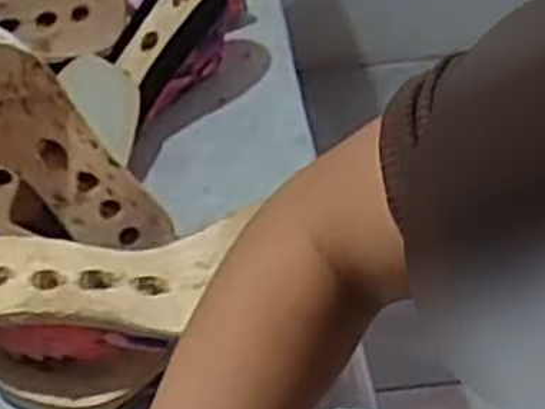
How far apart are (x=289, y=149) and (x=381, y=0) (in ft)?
3.756

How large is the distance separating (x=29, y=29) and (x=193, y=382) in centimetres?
42.5

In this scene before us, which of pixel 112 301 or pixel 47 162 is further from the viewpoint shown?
pixel 47 162

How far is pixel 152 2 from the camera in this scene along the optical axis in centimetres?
77.9

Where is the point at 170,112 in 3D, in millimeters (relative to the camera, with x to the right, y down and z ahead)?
(-81, -73, 804)

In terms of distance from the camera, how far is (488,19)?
205.3 cm

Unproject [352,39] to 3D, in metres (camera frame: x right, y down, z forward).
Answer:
(0.140, -0.292, 1.826)

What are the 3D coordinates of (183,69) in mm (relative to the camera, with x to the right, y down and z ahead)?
(-69, -105, 789)

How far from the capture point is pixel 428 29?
1.945 meters

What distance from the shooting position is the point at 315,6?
5.676ft

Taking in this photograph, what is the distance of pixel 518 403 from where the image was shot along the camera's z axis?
4.601 feet

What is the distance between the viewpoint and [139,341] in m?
0.585

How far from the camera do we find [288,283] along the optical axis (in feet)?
1.324

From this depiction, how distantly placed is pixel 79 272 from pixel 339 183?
0.235 m

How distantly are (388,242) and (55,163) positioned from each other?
12.52 inches

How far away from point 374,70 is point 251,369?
4.913 ft

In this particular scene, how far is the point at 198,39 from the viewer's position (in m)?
0.775

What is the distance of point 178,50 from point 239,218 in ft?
0.676

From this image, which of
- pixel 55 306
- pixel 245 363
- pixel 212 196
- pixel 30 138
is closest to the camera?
pixel 245 363

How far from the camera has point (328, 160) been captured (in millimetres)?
428

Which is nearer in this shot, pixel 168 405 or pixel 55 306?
pixel 168 405

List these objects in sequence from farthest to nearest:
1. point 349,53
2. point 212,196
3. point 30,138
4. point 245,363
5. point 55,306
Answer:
1. point 349,53
2. point 212,196
3. point 30,138
4. point 55,306
5. point 245,363

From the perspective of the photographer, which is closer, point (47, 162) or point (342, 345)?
point (342, 345)
